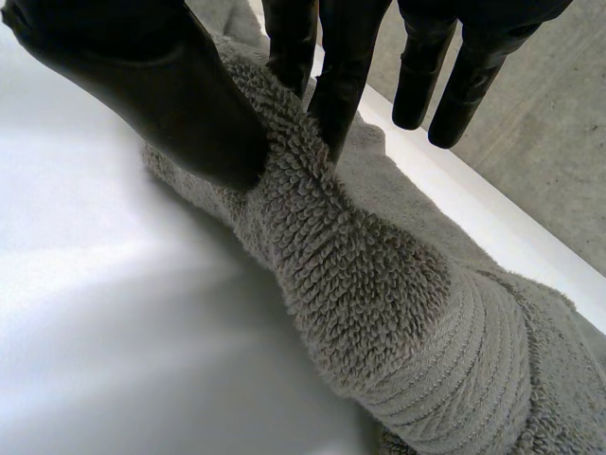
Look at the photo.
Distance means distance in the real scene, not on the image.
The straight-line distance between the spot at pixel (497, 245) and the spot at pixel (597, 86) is 0.310 meters.
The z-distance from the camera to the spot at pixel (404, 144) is 0.574 meters.
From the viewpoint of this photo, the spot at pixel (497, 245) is 0.450 meters away.
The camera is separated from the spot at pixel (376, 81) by 0.799 meters.
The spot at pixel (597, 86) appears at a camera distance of 0.538 meters.
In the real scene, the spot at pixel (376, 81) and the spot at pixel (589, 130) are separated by 0.402 meters, point to point.
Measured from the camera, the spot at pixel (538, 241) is 0.532 meters away.
